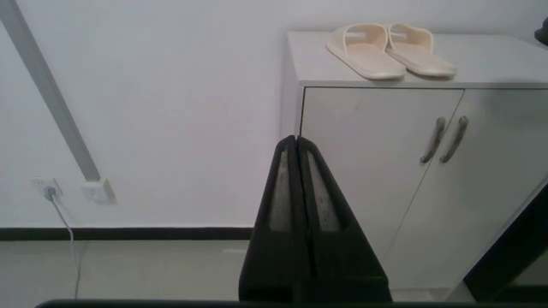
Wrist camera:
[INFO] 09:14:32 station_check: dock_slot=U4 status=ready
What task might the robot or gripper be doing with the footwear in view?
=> Possibly picking up or arranging slippers
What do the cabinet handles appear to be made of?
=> The cabinet handles appear to be made of metal.
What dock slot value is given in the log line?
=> The dock slot value in the log line is U4.
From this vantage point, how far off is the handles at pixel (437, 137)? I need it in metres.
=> 0.389 m.
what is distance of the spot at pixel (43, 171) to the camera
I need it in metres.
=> I'd estimate 0.689 m.
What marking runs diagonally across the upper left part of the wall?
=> A straight grey strip
